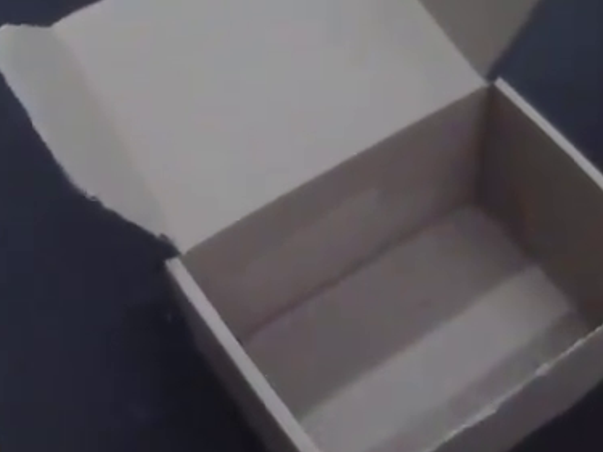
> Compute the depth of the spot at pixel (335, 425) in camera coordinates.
40.4 cm
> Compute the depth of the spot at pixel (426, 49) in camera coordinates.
40.4 cm
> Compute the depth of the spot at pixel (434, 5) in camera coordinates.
40.5 cm
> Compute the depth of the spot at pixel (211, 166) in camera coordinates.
37.4 cm
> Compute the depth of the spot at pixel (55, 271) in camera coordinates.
46.4 cm
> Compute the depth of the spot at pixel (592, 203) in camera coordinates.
37.6 cm
